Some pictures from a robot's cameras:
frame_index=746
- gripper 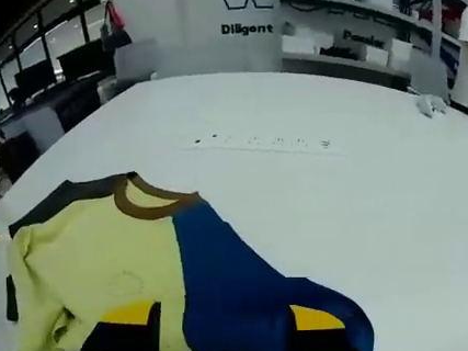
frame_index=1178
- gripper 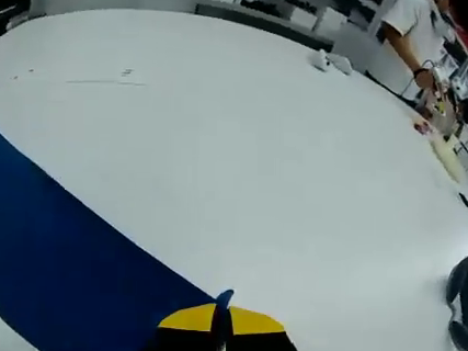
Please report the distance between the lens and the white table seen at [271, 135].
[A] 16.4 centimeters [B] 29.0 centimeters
B

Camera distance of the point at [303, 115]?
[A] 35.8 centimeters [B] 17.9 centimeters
A

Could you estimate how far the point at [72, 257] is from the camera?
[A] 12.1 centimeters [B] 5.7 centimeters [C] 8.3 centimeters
A

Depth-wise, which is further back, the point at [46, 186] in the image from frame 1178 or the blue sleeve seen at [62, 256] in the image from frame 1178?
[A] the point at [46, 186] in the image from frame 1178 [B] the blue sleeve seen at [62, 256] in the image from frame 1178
A

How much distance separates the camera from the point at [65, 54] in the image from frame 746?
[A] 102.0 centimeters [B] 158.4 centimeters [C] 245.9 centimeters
C

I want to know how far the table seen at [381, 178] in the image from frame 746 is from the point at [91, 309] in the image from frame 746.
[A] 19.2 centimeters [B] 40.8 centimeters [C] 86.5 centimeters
B

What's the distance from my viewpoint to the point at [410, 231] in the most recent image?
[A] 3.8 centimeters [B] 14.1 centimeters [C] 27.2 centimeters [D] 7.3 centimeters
C

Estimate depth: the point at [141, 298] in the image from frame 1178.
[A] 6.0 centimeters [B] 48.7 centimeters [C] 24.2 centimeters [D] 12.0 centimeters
D

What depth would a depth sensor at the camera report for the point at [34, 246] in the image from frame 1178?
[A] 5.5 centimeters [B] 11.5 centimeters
B

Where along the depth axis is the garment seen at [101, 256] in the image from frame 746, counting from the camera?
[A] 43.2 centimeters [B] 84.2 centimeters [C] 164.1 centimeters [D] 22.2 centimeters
D

